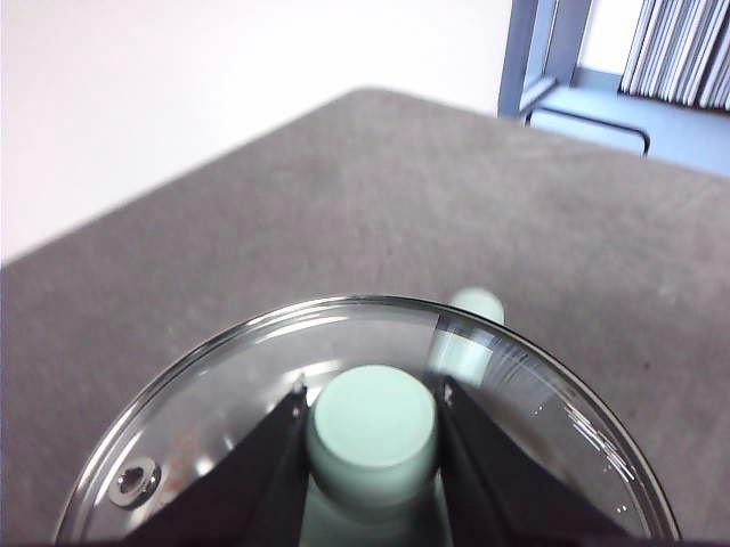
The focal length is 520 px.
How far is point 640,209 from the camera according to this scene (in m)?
0.572

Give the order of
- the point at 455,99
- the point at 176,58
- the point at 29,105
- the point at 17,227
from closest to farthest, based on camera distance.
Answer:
the point at 29,105
the point at 17,227
the point at 176,58
the point at 455,99

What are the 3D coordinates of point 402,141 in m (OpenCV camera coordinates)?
(0.038, -0.179, 0.699)

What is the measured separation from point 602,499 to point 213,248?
0.439 meters

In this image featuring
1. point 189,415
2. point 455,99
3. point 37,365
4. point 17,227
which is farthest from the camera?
point 455,99

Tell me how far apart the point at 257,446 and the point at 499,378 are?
9.8cm

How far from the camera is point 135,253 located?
50.5cm

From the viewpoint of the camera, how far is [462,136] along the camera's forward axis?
0.713 metres

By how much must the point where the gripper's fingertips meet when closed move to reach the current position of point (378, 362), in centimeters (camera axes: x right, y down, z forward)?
(0.1, 0.0, 4.8)

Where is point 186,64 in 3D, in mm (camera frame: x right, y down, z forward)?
(-207, -232, 575)

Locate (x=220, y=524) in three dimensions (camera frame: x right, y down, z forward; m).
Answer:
(-0.021, 0.034, 0.071)

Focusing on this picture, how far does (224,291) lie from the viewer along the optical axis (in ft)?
1.525

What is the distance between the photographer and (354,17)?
0.774 meters

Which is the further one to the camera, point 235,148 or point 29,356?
point 235,148

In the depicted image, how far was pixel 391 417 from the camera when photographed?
0.337ft

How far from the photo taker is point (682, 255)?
1.665 ft

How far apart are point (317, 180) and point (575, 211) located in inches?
11.61

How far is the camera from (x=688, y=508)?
31.4cm

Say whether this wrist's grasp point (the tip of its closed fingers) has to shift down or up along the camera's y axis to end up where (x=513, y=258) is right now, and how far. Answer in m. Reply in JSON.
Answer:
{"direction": "up", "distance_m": 0.045}

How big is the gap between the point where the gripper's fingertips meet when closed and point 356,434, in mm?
24

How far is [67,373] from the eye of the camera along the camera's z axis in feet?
1.283

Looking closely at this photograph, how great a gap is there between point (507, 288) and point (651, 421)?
0.513ft

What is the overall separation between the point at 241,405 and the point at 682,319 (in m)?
0.411

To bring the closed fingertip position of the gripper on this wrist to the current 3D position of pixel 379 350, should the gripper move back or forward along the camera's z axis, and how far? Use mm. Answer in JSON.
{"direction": "forward", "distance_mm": 51}

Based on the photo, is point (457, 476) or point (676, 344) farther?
point (676, 344)

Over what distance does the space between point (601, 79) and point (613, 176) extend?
8.914ft

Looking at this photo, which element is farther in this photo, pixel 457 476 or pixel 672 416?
pixel 672 416
